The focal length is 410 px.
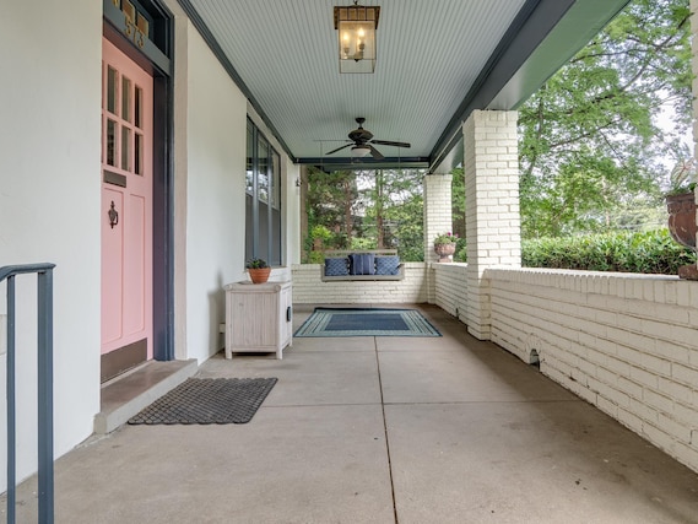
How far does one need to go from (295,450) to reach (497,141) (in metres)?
3.48

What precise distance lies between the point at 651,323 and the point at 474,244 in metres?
2.39

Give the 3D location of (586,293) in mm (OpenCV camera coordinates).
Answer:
(1380, 185, 2337)

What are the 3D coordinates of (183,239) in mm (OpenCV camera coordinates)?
(-1184, -159, 3009)

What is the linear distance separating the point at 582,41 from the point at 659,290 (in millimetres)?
1948

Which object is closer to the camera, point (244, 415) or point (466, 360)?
point (244, 415)

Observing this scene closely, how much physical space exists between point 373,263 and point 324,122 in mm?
2632

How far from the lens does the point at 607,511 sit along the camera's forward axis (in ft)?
4.29

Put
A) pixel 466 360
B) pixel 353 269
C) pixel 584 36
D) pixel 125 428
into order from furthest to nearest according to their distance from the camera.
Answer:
pixel 353 269 > pixel 466 360 > pixel 584 36 > pixel 125 428

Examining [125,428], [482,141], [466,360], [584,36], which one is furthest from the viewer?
[482,141]

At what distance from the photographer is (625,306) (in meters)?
2.00

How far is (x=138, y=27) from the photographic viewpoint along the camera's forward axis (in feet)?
8.80

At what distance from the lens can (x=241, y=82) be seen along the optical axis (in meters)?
4.29

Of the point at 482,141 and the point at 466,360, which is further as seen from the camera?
the point at 482,141

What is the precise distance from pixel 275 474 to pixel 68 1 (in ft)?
7.08

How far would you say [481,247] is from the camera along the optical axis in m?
4.03

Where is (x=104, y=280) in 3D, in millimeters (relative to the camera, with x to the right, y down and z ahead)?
(-1394, 105, 2419)

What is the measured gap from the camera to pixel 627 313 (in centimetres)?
197

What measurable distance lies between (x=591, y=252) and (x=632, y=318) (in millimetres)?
1417

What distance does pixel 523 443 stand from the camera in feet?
5.88

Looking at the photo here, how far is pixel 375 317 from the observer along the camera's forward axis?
5.86 m

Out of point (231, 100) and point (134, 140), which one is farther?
point (231, 100)

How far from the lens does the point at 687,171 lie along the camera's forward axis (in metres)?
1.63
